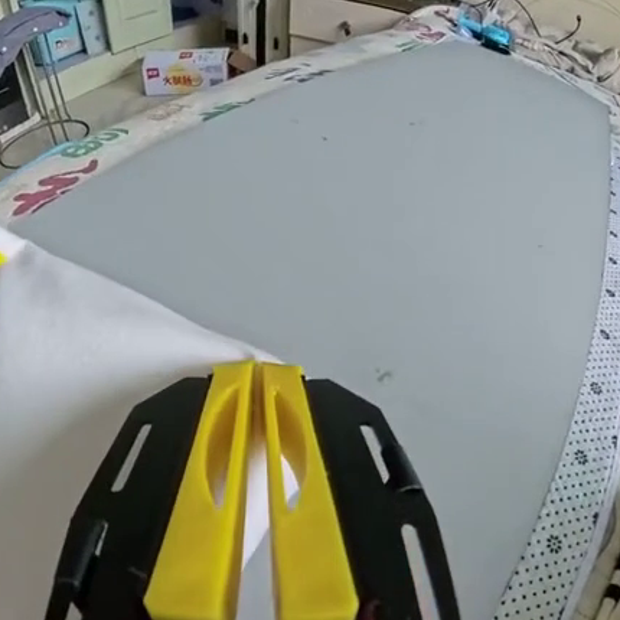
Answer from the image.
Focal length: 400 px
The spot at (28, 90) is how far from the camera?
Options: 48 cm | 165 cm | 89 cm | 304 cm
Answer:
165 cm
How far apart are the spot at (335, 19) and the spot at (39, 87) in real space, point to point?
Options: 1422 cm | 149 cm | 317 cm | 671 cm
Answer:
149 cm
Work out which of the spot at (251, 58) and the spot at (335, 19) is closer to the camera.
Options: the spot at (251, 58) | the spot at (335, 19)
Answer:
the spot at (335, 19)
What's the distance to the spot at (43, 78) from the camera position?
Options: 313 cm | 92 cm | 50 cm | 170 cm
Answer:
170 cm
How far is the spot at (39, 87) from where the picture was taken?
Options: 80 cm | 168 cm
Answer:
168 cm
